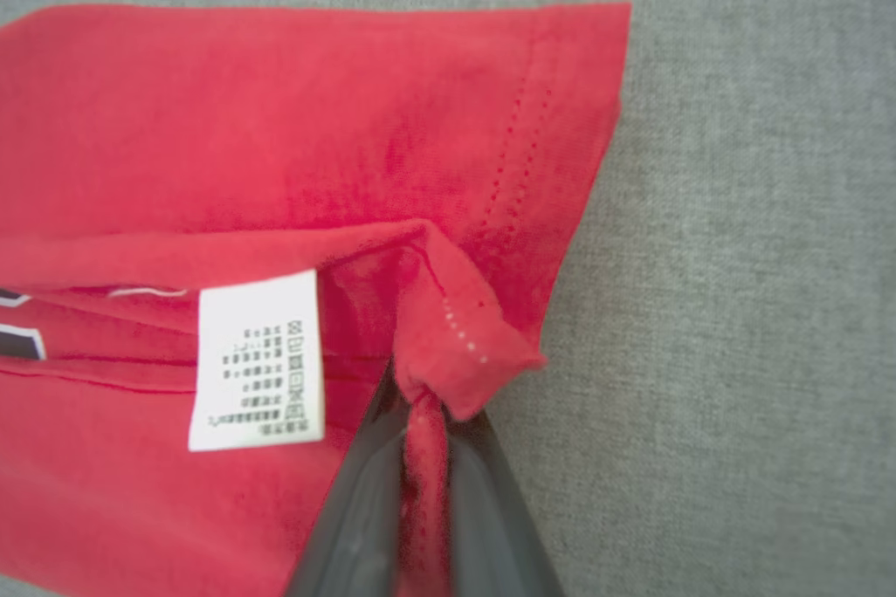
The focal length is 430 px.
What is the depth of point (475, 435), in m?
0.072
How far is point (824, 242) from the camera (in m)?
0.083
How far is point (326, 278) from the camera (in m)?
0.089
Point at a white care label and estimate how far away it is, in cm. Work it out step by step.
Pixel: (258, 360)
Endpoints: (247, 283), (258, 446)
Size in pixels = √((258 - 247)² + (446 - 283)²) = 163 px
True size ≈ 3.1 cm
Distance from the camera = focal length · true size / size in pixels = 430 · 3.1 / 163 = 8.2 cm
